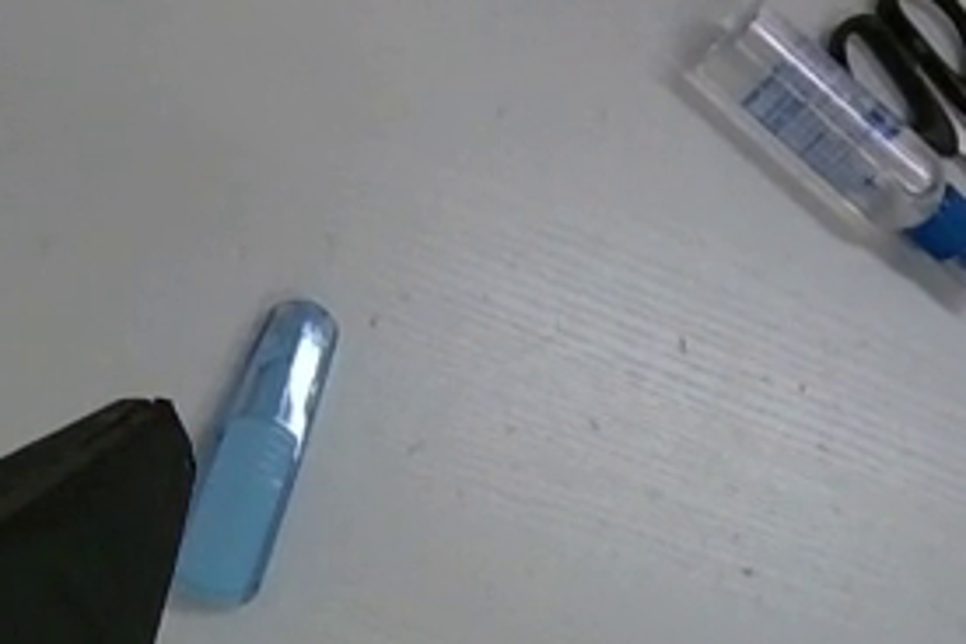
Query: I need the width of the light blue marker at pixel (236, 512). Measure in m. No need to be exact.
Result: 0.02 metres
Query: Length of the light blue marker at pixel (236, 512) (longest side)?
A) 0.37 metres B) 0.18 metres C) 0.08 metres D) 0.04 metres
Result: C
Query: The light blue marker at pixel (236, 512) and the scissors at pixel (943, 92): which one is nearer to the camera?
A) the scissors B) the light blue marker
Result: B
